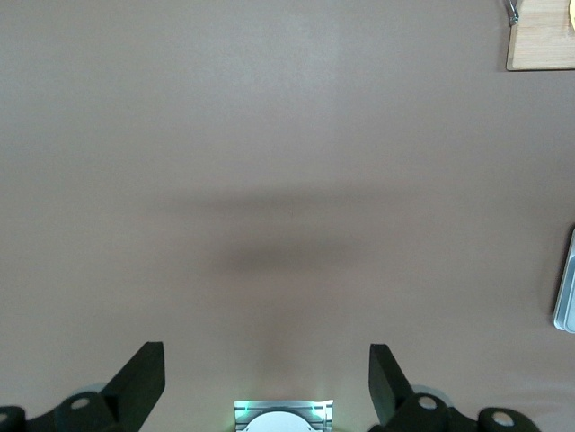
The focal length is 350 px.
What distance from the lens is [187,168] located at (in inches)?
21.72

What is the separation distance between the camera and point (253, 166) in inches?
21.72

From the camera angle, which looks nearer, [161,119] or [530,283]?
[161,119]

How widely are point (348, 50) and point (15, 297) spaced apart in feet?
2.292

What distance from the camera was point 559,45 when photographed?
0.499 meters

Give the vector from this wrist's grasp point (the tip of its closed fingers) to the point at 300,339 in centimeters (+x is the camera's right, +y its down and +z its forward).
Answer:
(2.9, 15.9, 47.9)

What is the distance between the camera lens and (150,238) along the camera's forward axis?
0.584 metres

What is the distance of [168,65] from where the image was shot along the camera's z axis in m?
0.508

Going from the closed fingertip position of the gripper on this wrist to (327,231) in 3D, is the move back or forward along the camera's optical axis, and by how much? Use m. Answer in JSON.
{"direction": "forward", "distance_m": 0.419}

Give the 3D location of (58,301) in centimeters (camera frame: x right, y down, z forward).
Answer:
(-41.4, 14.5, 61.8)

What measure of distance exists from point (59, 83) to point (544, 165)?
76.2 centimetres

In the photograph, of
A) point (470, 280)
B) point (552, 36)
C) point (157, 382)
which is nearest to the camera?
point (157, 382)

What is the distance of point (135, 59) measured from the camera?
0.505 meters

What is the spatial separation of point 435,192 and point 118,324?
60.3 cm

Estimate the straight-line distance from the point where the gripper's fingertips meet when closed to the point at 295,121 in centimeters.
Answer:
42.5

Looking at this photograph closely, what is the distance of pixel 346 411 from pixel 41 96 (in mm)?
768

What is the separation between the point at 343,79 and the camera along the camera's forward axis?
51.5 centimetres

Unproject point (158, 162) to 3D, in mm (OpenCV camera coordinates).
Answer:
(-208, -91, 548)

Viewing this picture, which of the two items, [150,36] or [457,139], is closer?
[150,36]

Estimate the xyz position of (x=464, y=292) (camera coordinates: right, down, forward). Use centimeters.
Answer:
(31.0, 12.9, 61.7)

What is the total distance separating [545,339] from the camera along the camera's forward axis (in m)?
0.647

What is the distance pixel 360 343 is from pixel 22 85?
0.695 m

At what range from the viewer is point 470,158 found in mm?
550

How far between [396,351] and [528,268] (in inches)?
10.85

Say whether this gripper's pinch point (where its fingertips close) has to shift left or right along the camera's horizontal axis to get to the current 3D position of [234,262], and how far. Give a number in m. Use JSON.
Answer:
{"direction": "left", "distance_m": 0.085}

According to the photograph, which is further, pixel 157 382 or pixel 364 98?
pixel 364 98

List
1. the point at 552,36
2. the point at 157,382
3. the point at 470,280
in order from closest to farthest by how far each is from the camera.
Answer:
the point at 157,382 < the point at 552,36 < the point at 470,280
